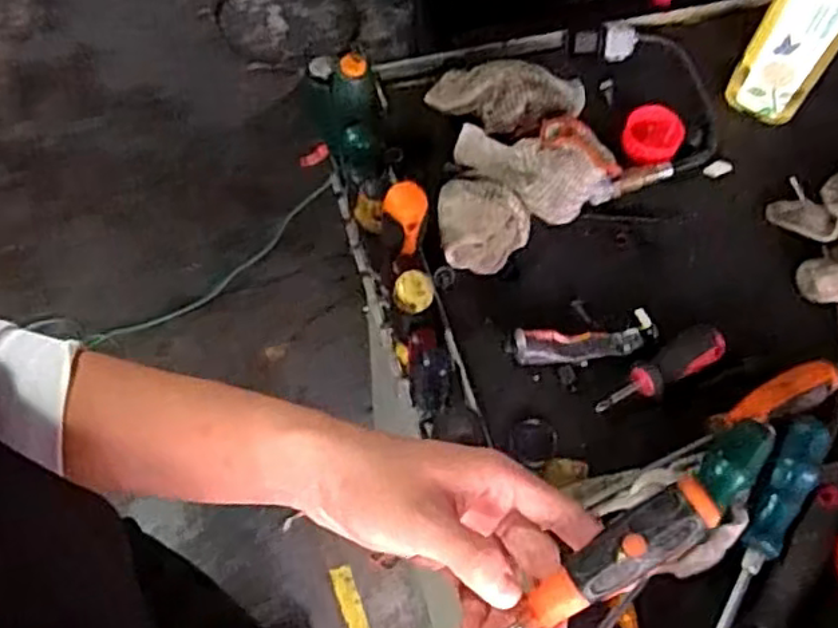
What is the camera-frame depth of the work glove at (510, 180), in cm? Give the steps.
Opposite edges: (494, 60), (494, 275)
True size across the line of sight ≈ 16.0 cm
Apparent size = 275 - 60 = 215 px
Focal length ≈ 770 px
Distance from the camera = focal length * true size / apparent size = 770 * 16.0 / 215 = 57.3 cm
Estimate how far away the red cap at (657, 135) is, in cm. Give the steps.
Opposite edges: (619, 136), (686, 136)
True size across the line of sight ≈ 5.4 cm
Apparent size = 686 - 619 = 67 px
Distance from the camera = focal length * true size / apparent size = 770 * 5.4 / 67 = 62.1 cm
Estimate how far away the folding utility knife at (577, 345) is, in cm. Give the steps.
Opposite edges: (510, 352), (654, 330)
True size across the line of sight ≈ 10.4 cm
Apparent size = sqrt((654 - 510)^2 + (352 - 330)^2) = 146 px
Distance from the camera = focal length * true size / apparent size = 770 * 10.4 / 146 = 54.8 cm
